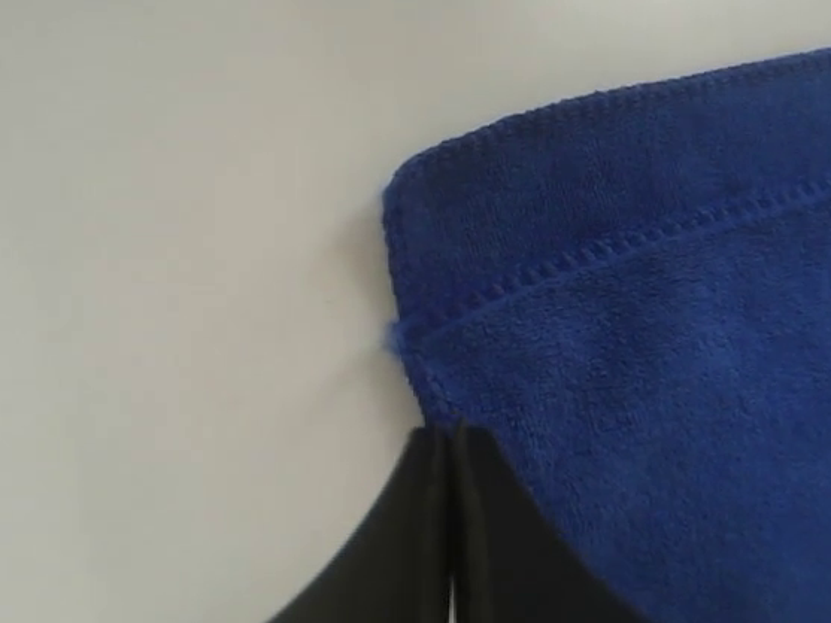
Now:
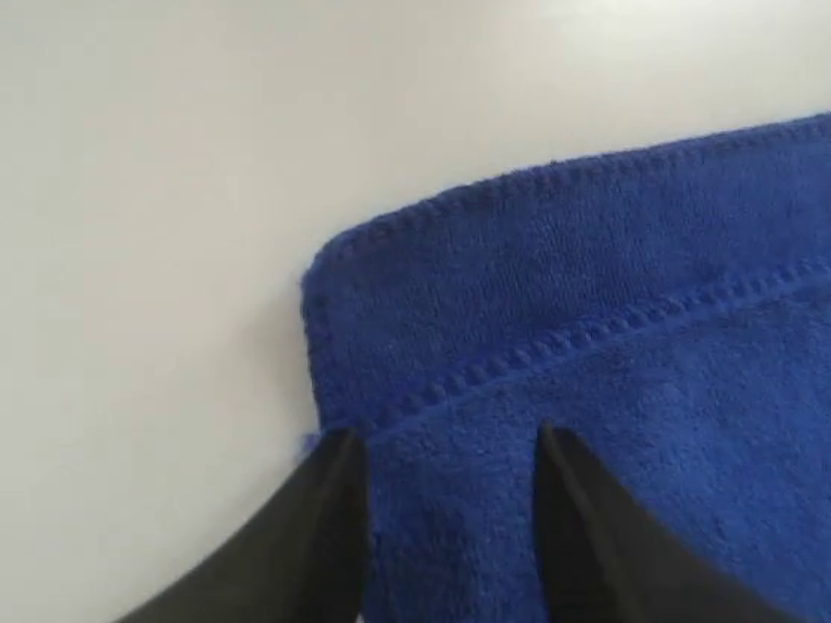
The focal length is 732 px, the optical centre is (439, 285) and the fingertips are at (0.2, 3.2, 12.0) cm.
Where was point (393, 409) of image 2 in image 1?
[460, 304]
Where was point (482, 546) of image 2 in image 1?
[537, 413]
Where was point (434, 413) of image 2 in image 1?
[495, 307]
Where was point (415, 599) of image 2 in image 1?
[483, 454]
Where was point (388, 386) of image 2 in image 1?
[455, 286]
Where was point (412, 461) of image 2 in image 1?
[476, 345]
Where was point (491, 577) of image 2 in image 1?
[545, 438]
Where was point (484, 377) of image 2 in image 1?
[536, 278]
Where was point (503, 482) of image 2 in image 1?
[554, 363]
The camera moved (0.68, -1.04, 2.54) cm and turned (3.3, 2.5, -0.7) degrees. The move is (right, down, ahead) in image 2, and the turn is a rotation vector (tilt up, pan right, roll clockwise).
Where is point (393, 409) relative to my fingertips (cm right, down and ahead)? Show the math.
Same point in image 1: (460, 304)
Lens distortion: small
Without the rotation = (460, 304) rotated by (-3.3, -2.5, 0.7) degrees = (428, 346)
Parallax in y = 346 - 409 = -63 px
Pixels from centre = 346 - 285 = 61 px
Depth = (focal length * move down - pixels from centre * move ahead) / parallax = (732 * (-1.04) - 61 * 2.54) / (-63) = (-761.28 - 154.94) / (-63) = -916.22 / (-63) = 14.5 cm
Right of the camera = (x - centre x) * depth / focal length = (393 - 439) * 14.5 / 732 = -0.9 cm
Down from the camera = (y - centre y) * depth / focal length = (409 - 285) * 14.5 / 732 = 2.5 cm
Offset = (right, down, depth) - fingertips = (-0.9, 2.5, 14.5) - (0.2, 3.2, 12.0) = (-1.1, -0.7, 2.5) cm
Between the fingers? no
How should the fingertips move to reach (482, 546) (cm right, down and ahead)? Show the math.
Same point in image 1: (537, 413)
Lens distortion: small
Without the rotation = (537, 413) rotated by (-3.3, -2.5, 0.7) degrees = (504, 457)
Parallax in y = 457 - 546 = -89 px
Pixels from centre = 457 - 285 = 172 px
Depth = (focal length * move down - pixels from centre * move ahead) / parallax = (732 * (-1.04) - 172 * 2.54) / (-89) = (-761.28 - 436.88) / (-89) = -1198.16 / (-89) = 13.5 cm
Right of the camera = (x - centre x) * depth / focal length = (482 - 439) * 13.5 / 732 = 0.8 cm
Down from the camera = (y - centre y) * depth / focal length = (546 - 285) * 13.5 / 732 = 4.8 cm
Offset = (right, down, depth) - fingertips = (0.8, 4.8, 13.5) - (0.2, 3.2, 12.0) = (0.6, 1.6, 1.5) cm
Between the fingers? no
